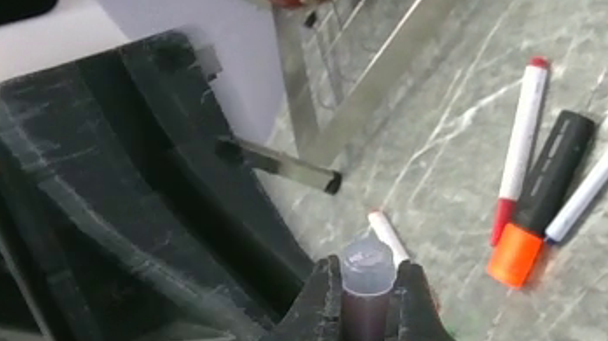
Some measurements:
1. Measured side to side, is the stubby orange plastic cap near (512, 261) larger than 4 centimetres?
no
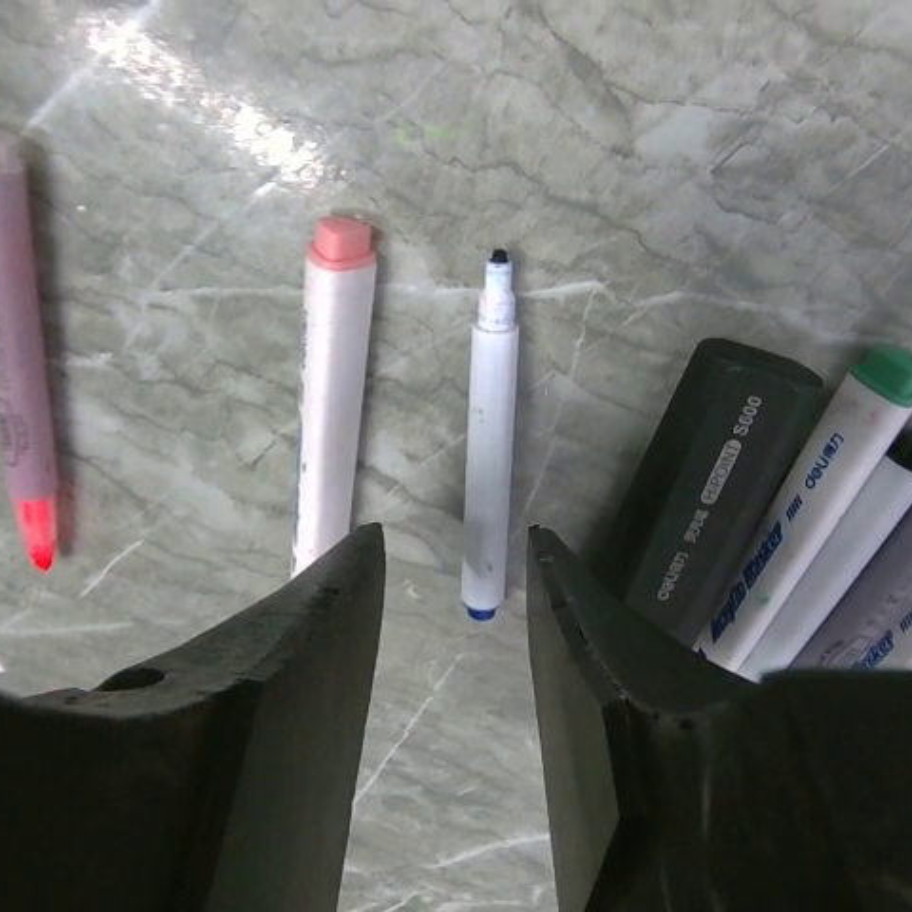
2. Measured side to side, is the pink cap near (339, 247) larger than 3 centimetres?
no
